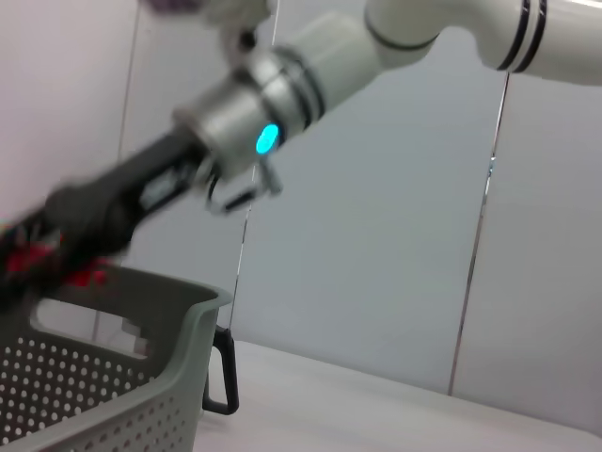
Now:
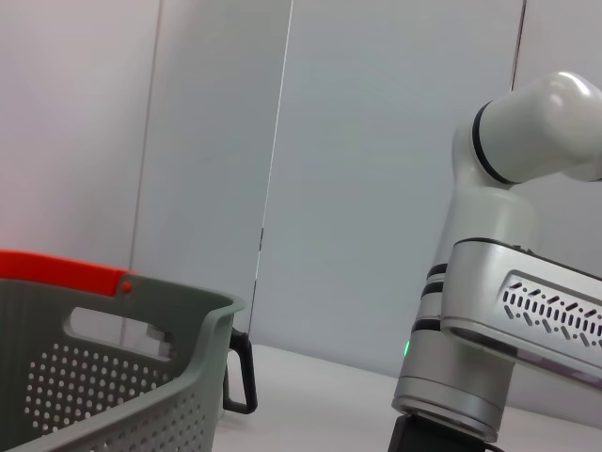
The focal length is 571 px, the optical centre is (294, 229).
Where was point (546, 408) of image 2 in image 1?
[536, 410]
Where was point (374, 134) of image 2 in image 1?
[365, 125]
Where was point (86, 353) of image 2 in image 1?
[53, 348]
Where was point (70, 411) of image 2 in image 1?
[35, 412]
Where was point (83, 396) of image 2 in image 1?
[49, 396]
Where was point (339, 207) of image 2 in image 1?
[327, 200]
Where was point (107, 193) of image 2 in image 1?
[82, 176]
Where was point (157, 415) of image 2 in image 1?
[131, 422]
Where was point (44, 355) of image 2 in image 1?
[8, 350]
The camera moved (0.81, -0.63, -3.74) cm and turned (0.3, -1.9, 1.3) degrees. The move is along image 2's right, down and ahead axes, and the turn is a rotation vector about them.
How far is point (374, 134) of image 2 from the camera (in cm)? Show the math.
Match in image 1: (365, 125)
Lens distortion: small
Corrected for the turn = (365, 125) rotated by (-0.3, 1.9, -1.3) degrees = (382, 126)
Parallax in x = 382 - 374 = 8 px, too small to triangulate
Depth by eye ≈ 98.5 cm
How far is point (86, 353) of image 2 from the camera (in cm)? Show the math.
Match in image 1: (53, 348)
Lens distortion: small
Corrected for the turn = (53, 348) rotated by (-0.3, 1.9, -1.3) degrees = (77, 355)
Parallax in x = 77 - 86 = -9 px, too small to triangulate
Depth by eye ≈ 48.7 cm
